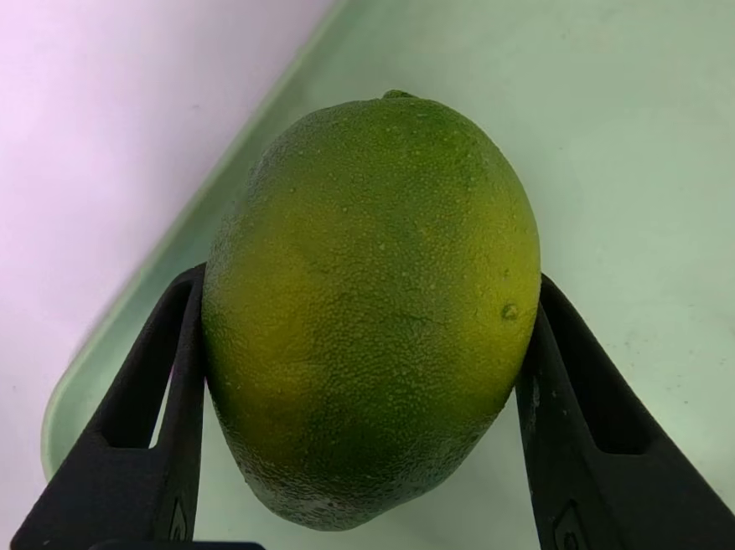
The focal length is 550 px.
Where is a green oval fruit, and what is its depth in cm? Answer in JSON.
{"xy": [374, 266], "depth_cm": 8.5}
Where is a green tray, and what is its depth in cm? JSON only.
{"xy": [654, 105], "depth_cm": 14.3}
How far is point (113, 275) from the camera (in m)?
0.17
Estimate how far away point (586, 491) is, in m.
0.08
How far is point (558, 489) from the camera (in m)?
0.09
